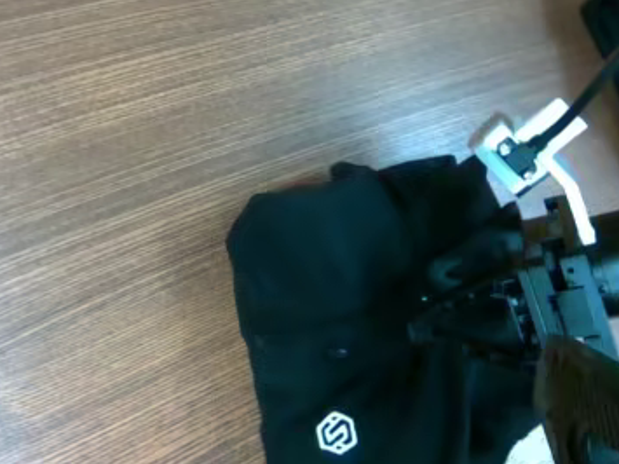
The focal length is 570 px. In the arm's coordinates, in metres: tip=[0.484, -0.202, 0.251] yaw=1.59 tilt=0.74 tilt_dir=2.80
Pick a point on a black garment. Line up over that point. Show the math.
Black garment: pixel (333, 241)
Spot straight below the gripper: (130, 310)
Gap right in the image ≈ 0.113 m
Gap up in the image ≈ 0.042 m
Image right, in the arm's axes = (cos(yaw), sin(yaw)) = (cos(1.59), sin(1.59)) = (-0.019, 1.000)
Image up, in the arm's axes = (-sin(yaw), cos(yaw)) = (-1.000, -0.019)
Move = gap right · image right + gap up · image up = 0.113 · (-0.019, 1.000) + 0.042 · (-1.000, -0.019) = (-0.044, 0.112) m
New position = tip + move = (0.484, -0.202) + (-0.044, 0.112) = (0.440, -0.090) m
Distance to move = √((-0.044)² + 0.112²) = 0.120 m
Lined up before moving (within 0.02 m)? 0.120 ≥ 0.02, so no
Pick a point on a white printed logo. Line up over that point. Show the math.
White printed logo: pixel (339, 438)
Spot straight below the gripper: (130, 310)
Gap right in the image ≈ 0.124 m
Gap up in the image ≈ -0.073 m
Image right, in the arm's axes = (cos(yaw), sin(yaw)) = (cos(1.59), sin(1.59)) = (-0.019, 1.000)
Image up, in the arm's axes = (-sin(yaw), cos(yaw)) = (-1.000, -0.019)
Move = gap right · image right + gap up · image up = 0.124 · (-0.019, 1.000) + (-0.073) · (-1.000, -0.019) = (0.071, 0.125) m
New position = tip + move = (0.484, -0.202) + (0.071, 0.125) = (0.555, -0.077) m
Distance to move = √(0.071² + 0.125²) = 0.144 m
Lined up before moving (within 0.02 m)? 0.144 ≥ 0.02, so no
